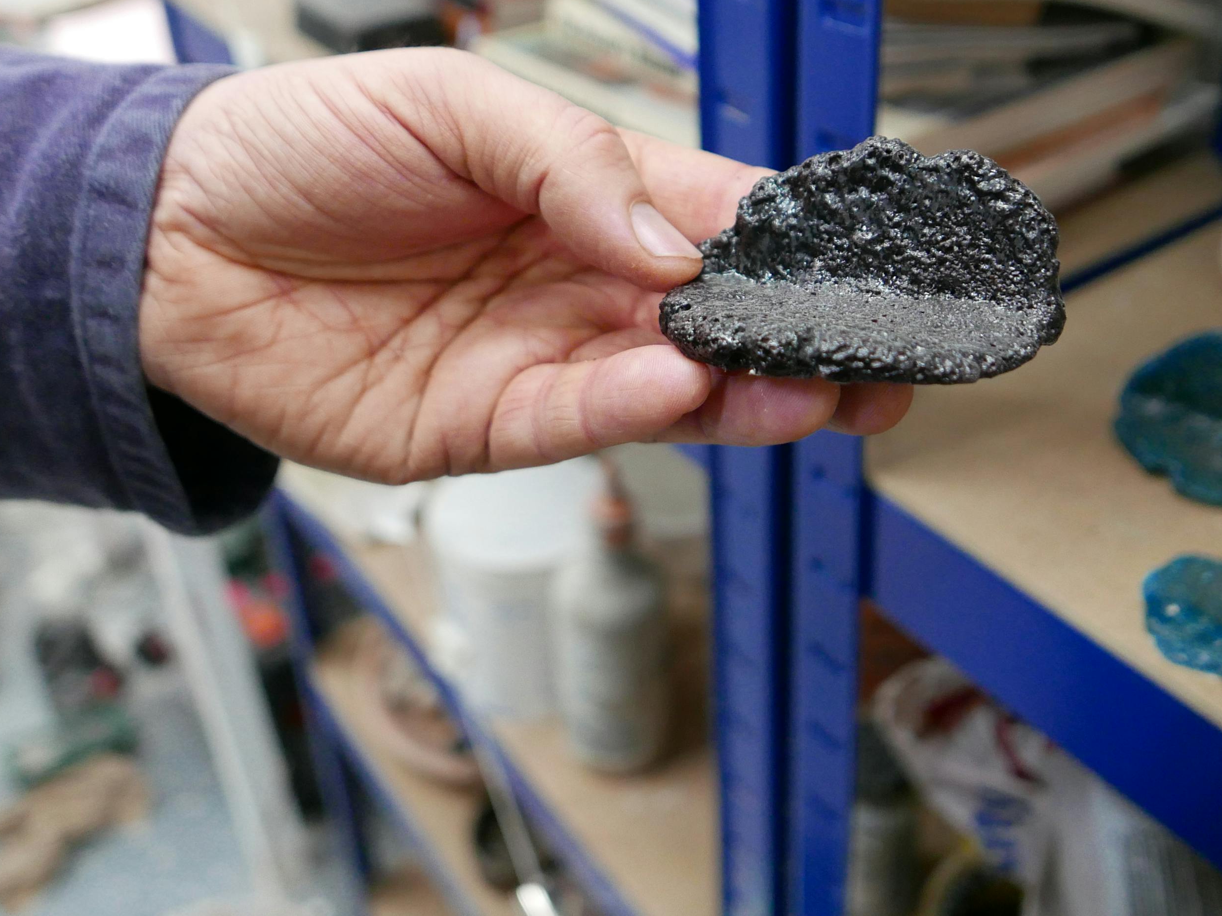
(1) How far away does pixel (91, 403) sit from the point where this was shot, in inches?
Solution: 27 in
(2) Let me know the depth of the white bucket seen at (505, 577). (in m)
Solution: 1.03 m
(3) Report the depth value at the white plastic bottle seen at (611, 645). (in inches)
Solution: 39 in
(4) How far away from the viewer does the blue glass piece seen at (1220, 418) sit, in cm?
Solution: 67 cm
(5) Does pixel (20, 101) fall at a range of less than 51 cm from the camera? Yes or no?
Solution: No
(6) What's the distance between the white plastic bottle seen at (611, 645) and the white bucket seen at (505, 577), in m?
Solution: 0.10 m
